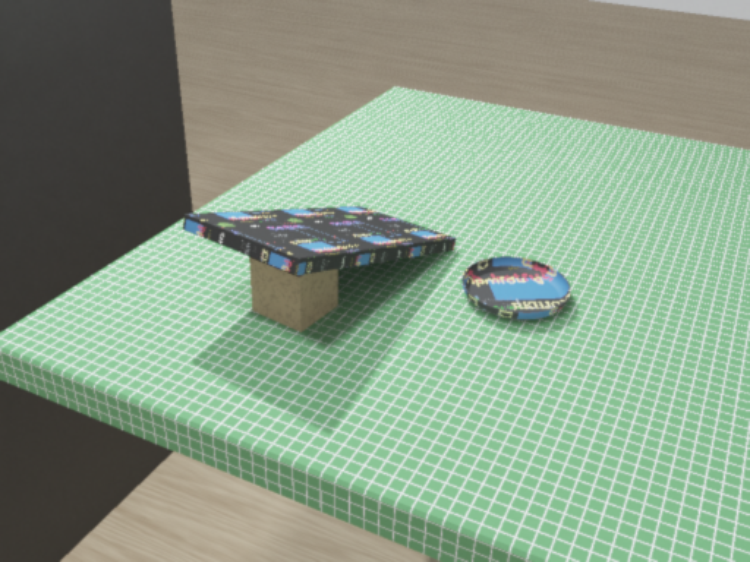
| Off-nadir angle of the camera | 59° |
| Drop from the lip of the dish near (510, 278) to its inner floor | 9 millimeters |
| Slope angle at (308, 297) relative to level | 90° |
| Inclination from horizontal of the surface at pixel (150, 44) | 90° |
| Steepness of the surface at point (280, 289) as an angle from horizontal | 90° |
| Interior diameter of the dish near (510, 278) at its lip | 75 millimeters |
